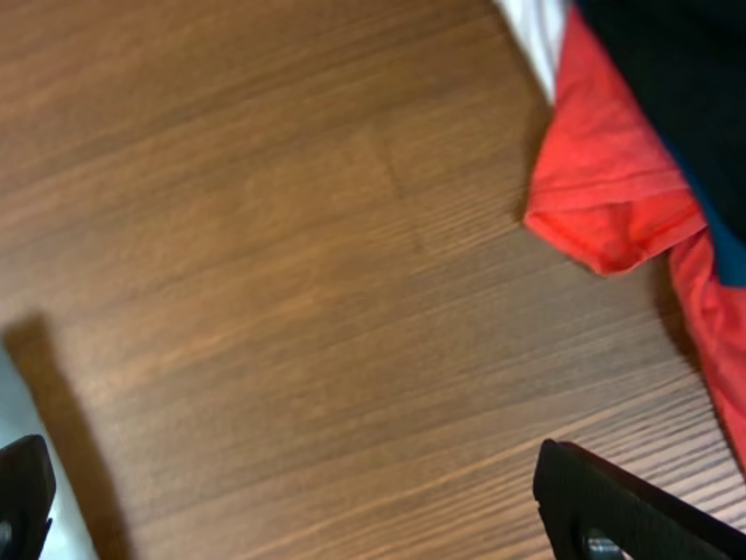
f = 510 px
Question: Distance, please: fingertips to the black garment located at (707, 55). Report lengths in millimeters. A rough figure will do. Don't use digits.
Answer: three hundred sixty-two millimetres

